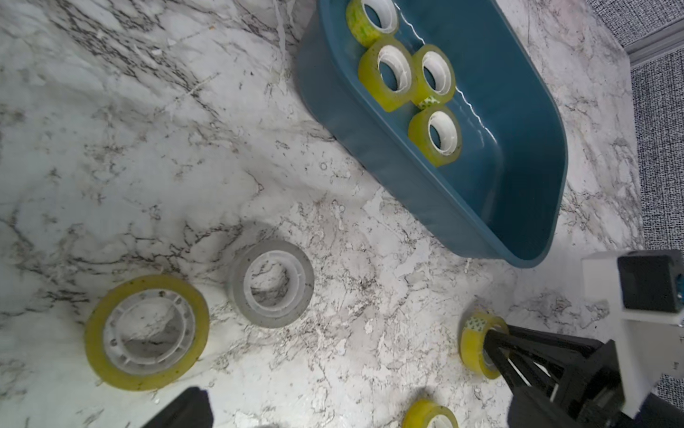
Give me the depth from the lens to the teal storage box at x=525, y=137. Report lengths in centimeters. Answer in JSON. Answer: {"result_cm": 29.4}
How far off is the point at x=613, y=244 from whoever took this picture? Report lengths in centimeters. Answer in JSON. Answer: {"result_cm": 47.0}
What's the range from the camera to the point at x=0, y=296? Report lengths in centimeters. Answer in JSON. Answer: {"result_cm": 13.5}
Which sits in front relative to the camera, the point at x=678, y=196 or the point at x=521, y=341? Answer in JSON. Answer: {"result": "point at x=521, y=341"}
